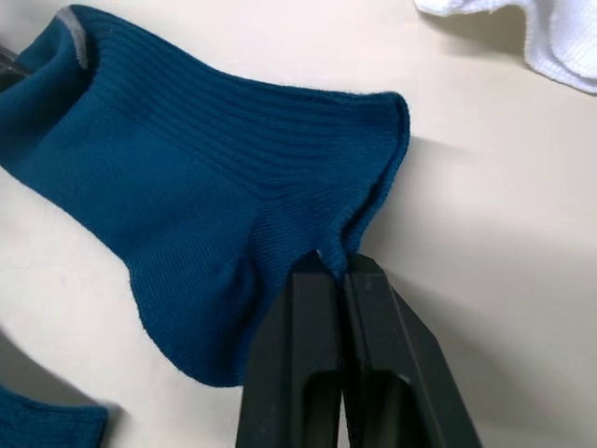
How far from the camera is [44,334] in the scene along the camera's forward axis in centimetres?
12.2

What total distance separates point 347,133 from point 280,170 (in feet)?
0.080

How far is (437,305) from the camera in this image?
0.102 m

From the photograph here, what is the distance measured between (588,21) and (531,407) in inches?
4.82

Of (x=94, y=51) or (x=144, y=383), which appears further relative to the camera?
(x=94, y=51)

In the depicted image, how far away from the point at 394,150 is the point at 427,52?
0.196ft

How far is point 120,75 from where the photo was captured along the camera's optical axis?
0.489ft

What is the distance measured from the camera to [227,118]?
0.133 meters

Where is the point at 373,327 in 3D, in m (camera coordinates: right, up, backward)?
(0.013, -0.018, -0.063)

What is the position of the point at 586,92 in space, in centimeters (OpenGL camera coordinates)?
(9.8, 4.4, -12.2)

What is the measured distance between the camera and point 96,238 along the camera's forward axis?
134 mm

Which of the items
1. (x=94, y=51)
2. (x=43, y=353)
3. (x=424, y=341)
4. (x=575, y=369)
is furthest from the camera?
(x=94, y=51)

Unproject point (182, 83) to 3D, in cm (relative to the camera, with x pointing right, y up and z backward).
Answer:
(-4.6, 5.5, -14.4)

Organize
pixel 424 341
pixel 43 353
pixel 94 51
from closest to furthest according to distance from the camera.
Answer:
pixel 424 341
pixel 43 353
pixel 94 51

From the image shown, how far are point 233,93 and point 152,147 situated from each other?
3.7cm

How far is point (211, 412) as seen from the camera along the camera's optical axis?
3.97 inches

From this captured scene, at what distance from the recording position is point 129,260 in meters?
0.120

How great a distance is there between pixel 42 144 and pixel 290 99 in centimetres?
10.7

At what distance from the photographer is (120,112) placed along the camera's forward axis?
0.147 m

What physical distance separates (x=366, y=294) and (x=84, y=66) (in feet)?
0.525

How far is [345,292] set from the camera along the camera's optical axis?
7.1 centimetres

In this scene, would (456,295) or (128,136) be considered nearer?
(456,295)

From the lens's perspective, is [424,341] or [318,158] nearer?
[424,341]
